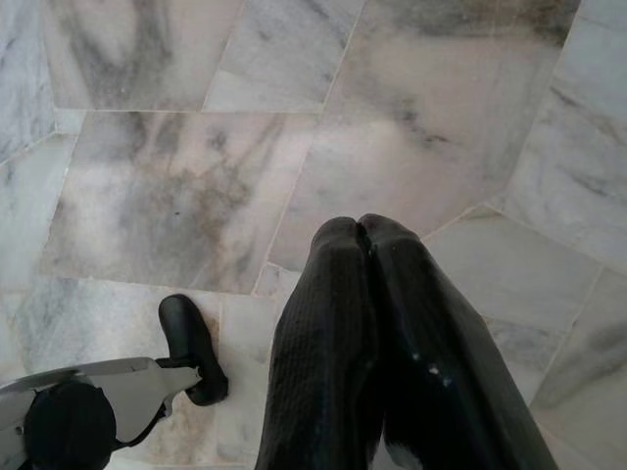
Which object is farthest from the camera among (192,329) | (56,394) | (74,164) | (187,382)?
(74,164)

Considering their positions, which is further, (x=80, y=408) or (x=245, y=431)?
(x=245, y=431)

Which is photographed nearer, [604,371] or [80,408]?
[80,408]

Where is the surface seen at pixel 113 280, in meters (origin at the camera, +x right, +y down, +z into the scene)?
(-0.365, 0.081, 0.726)

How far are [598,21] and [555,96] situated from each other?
0.430 feet

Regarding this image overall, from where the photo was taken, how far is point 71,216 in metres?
0.748

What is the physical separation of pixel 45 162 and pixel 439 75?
0.742m

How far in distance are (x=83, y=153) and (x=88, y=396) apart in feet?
1.791

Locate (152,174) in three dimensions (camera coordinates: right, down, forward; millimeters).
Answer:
(-292, -111, 721)

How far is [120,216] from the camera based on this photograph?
72.9cm

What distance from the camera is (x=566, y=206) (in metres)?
0.624

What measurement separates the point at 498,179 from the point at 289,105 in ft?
1.200

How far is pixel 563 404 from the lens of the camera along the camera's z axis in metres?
0.622

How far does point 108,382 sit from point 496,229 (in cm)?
57.0

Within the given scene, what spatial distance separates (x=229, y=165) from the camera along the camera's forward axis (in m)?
0.697

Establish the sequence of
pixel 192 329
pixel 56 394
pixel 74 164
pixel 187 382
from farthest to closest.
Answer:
pixel 74 164, pixel 192 329, pixel 187 382, pixel 56 394

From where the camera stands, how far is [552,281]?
625 millimetres

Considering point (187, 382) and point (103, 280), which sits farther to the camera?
point (103, 280)

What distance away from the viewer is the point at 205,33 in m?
0.713

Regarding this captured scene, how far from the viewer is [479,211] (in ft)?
2.091

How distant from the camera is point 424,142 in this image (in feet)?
2.135

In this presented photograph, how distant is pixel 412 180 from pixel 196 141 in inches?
15.10

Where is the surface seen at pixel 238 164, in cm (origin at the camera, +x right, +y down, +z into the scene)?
(-13.1, -12.5, 69.4)
